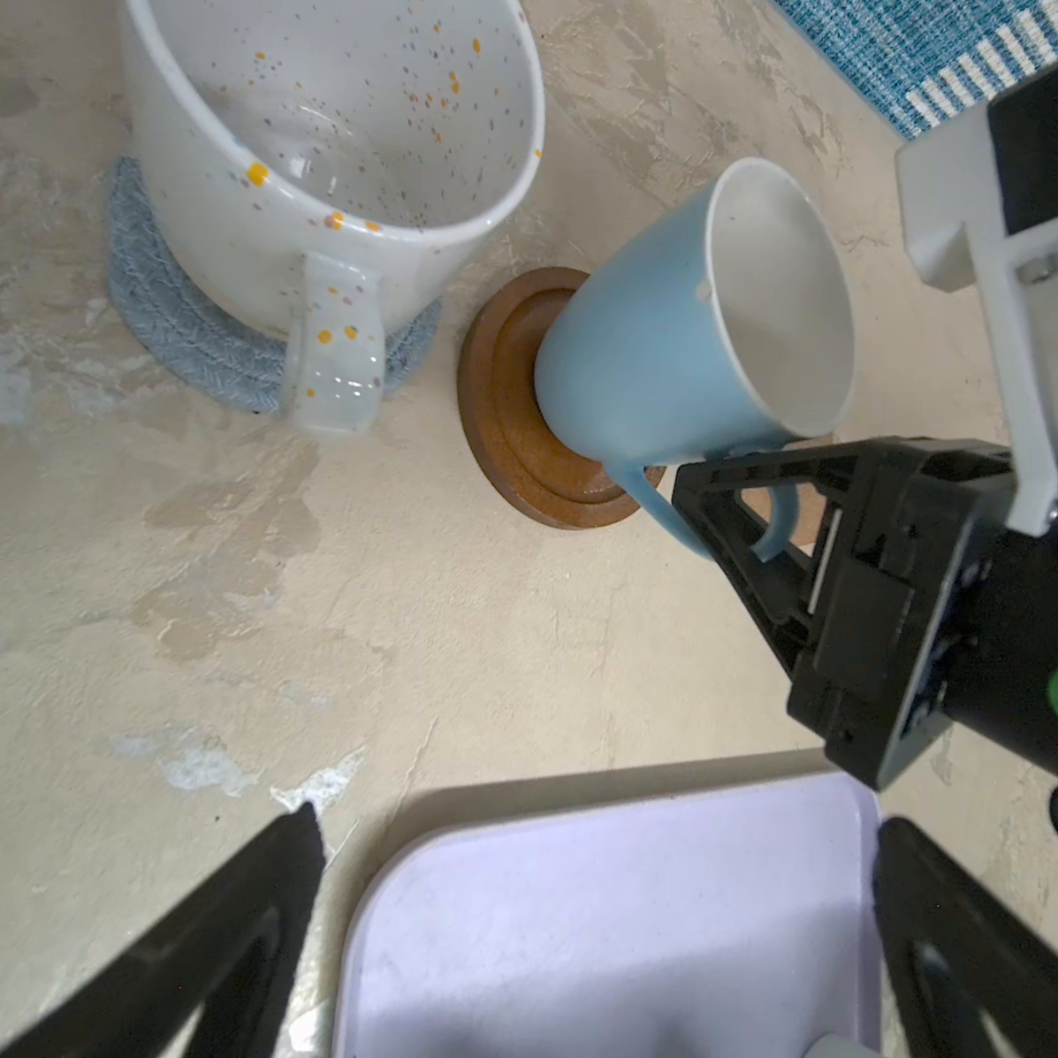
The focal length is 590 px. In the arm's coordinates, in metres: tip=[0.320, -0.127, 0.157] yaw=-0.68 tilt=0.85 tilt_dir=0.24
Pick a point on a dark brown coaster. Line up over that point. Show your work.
Dark brown coaster: at (513, 414)
Where the gripper would land: (355, 730)
Offset right in the picture ≈ 0.051 m
Offset up in the picture ≈ 0.113 m
Picture right, in the arm's axes = (cos(yaw), sin(yaw)) = (cos(-0.68), sin(-0.68)) = (0.778, -0.629)
Picture up, in the arm's axes = (-sin(yaw), cos(yaw)) = (0.629, 0.778)
Move = offset right * picture right + offset up * picture up = 0.051 * (0.778, -0.629) + 0.113 * (0.629, 0.778) = (0.111, 0.056) m
Target = tip + move = (0.320, -0.127) + (0.111, 0.056) = (0.431, -0.071) m
Length of the move = sqrt(0.111^2 + 0.056^2) = 0.124 m
Lined up already (within 0.02 m)? 0.124 >= 0.02, so no
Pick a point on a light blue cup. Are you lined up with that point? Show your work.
Light blue cup: at (688, 321)
Where the gripper would land: (355, 730)
Offset right in the picture ≈ 0.055 m
Offset up in the picture ≈ 0.112 m
Picture right, in the arm's axes = (cos(yaw), sin(yaw)) = (cos(-0.68), sin(-0.68)) = (0.778, -0.629)
Picture up, in the arm's axes = (-sin(yaw), cos(yaw)) = (0.629, 0.778)
Move = offset right * picture right + offset up * picture up = 0.055 * (0.778, -0.629) + 0.112 * (0.629, 0.778) = (0.113, 0.053) m
Target = tip + move = (0.320, -0.127) + (0.113, 0.053) = (0.433, -0.074) m
Length of the move = sqrt(0.113^2 + 0.053^2) = 0.125 m
Lined up (within 0.02 m)? 0.125 >= 0.02, so no
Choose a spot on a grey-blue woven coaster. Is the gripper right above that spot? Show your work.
Grey-blue woven coaster: at (164, 312)
Where the gripper would land: (355, 730)
Offset right in the picture ≈ -0.067 m
Offset up in the picture ≈ 0.123 m
Picture right, in the arm's axes = (cos(yaw), sin(yaw)) = (cos(-0.68), sin(-0.68)) = (0.778, -0.629)
Picture up, in the arm's axes = (-sin(yaw), cos(yaw)) = (0.629, 0.778)
Move = offset right * picture right + offset up * picture up = -0.067 * (0.778, -0.629) + 0.123 * (0.629, 0.778) = (0.025, 0.138) m
Target = tip + move = (0.320, -0.127) + (0.025, 0.138) = (0.345, 0.011) m
Length of the move = sqrt(0.025^2 + 0.138^2) = 0.140 m
Lined up (within 0.02 m)? 0.140 >= 0.02, so no
